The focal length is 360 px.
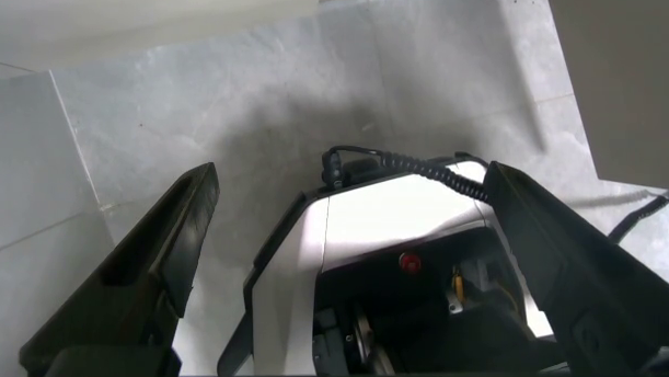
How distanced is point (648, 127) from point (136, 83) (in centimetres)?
77.0

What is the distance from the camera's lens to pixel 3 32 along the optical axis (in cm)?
33.9

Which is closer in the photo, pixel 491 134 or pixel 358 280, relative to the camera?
pixel 358 280

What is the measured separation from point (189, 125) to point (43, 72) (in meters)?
0.221

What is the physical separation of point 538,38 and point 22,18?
2.564 feet

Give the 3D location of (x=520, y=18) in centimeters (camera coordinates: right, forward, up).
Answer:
(34.9, 67.4, 32.0)

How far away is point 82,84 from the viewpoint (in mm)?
552

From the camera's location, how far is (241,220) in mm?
661

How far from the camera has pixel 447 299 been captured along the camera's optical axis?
0.489 meters

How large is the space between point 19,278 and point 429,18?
0.717 m

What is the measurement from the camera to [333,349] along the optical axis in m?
0.489

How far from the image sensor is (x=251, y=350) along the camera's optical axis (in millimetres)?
485

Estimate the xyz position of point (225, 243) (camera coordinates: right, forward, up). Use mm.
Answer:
(-206, 668, -104)

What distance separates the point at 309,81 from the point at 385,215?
11.79 inches

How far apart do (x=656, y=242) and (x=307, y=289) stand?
88.5cm

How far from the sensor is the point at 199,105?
596mm

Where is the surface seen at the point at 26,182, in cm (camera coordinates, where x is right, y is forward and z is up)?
(-40.1, 45.3, 0.8)

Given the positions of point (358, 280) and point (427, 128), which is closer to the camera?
point (358, 280)

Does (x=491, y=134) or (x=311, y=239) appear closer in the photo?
(x=311, y=239)

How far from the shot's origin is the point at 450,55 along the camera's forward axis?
0.666 m

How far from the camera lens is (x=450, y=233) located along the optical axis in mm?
474
